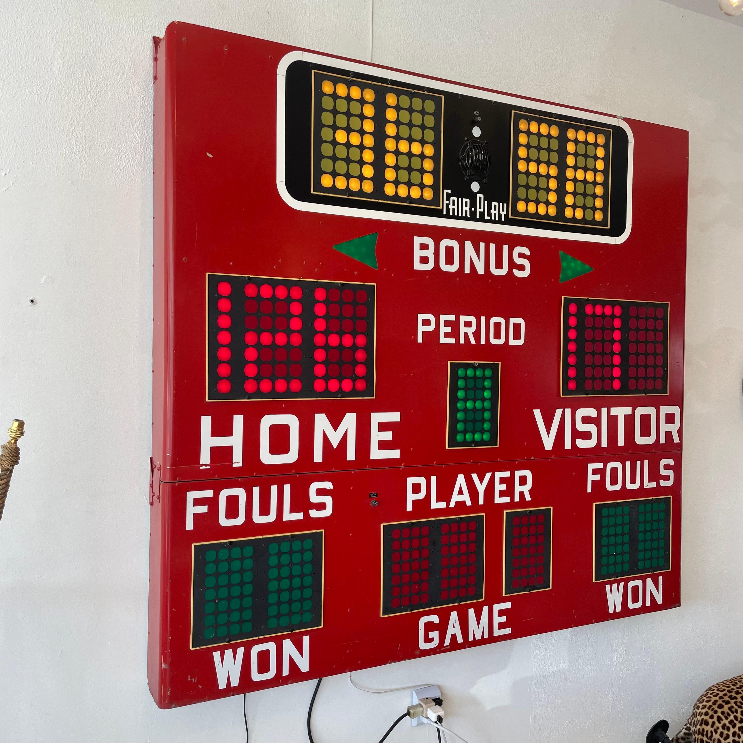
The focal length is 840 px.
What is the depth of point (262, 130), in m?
2.035
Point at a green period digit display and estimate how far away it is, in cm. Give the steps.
Location: (473, 404)
Endpoints: (471, 446), (475, 361)
Apparent size = sqrt((475 - 471)**2 + (446 - 361)**2) = 85 px
Real size ~ 23.1 cm
Distance from the camera = focal length * real size / apparent size = 840 * 23.1 / 85 = 228.3 cm
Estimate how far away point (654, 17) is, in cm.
277.7
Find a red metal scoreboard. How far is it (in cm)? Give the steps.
Location: (403, 366)
Endpoints: (392, 657), (413, 75)
Apparent size = sqrt((413 - 392)**2 + (657 - 75)**2) = 582 px
Real size ~ 151.6 cm
Distance from the camera = focal length * real size / apparent size = 840 * 151.6 / 582 = 218.8 cm
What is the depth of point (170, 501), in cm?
197.2
